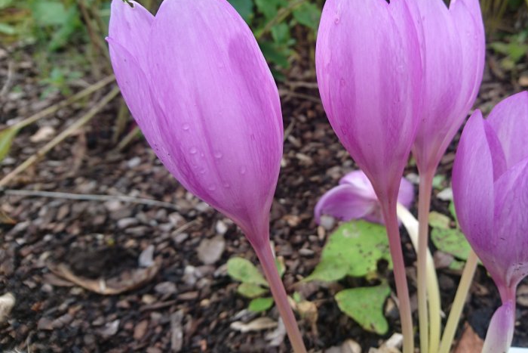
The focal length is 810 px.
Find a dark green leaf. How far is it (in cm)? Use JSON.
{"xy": [366, 306], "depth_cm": 29.2}
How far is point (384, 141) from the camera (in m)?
0.21
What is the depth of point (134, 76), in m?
0.20
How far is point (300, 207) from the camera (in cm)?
37.1
